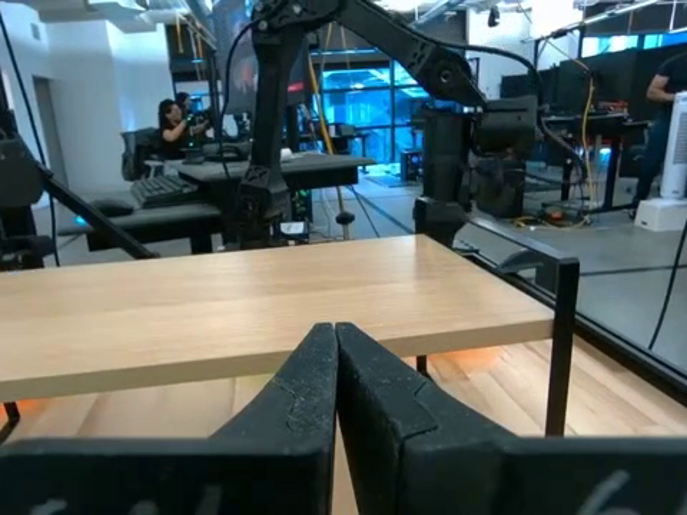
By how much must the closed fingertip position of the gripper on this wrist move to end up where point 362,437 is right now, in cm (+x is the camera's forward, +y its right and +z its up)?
(-3.1, 0.4, -1.1)

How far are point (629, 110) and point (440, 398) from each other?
15.092ft

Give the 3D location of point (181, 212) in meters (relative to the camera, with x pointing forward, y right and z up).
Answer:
(1.017, -0.370, 0.102)

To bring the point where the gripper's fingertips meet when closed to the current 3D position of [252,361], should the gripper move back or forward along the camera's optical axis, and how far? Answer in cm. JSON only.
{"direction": "forward", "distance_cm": 11.9}

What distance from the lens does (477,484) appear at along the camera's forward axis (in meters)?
0.042

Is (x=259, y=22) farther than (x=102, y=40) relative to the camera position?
No

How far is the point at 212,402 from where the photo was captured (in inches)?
17.16

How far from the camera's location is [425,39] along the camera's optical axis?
0.586 metres

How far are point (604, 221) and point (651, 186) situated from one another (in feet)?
1.415

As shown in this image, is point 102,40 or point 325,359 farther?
point 102,40

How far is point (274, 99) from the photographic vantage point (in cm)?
66.8

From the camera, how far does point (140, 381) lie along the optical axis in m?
0.217

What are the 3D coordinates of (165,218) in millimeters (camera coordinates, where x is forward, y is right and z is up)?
(987, -396, 87)

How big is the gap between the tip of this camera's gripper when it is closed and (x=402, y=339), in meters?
0.145

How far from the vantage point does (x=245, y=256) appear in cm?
41.2

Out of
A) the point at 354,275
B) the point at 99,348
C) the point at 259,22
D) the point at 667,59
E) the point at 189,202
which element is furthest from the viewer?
the point at 667,59

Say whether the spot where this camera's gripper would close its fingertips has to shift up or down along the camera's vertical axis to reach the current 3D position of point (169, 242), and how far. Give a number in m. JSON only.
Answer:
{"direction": "up", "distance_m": 0.053}

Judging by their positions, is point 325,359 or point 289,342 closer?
point 325,359

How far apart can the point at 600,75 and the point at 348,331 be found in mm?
4632

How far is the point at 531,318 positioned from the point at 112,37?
4.513 meters

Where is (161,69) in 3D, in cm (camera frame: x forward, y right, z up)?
(392.9, -161.7, 166.6)

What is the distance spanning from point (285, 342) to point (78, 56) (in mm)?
4540

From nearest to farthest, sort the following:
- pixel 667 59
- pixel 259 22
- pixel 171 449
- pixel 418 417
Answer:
pixel 171 449 → pixel 418 417 → pixel 259 22 → pixel 667 59

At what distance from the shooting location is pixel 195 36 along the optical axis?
3.717 meters

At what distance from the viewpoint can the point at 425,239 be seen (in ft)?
1.451

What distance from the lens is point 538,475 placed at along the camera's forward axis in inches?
1.41

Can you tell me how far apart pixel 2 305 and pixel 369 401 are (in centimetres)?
33.1
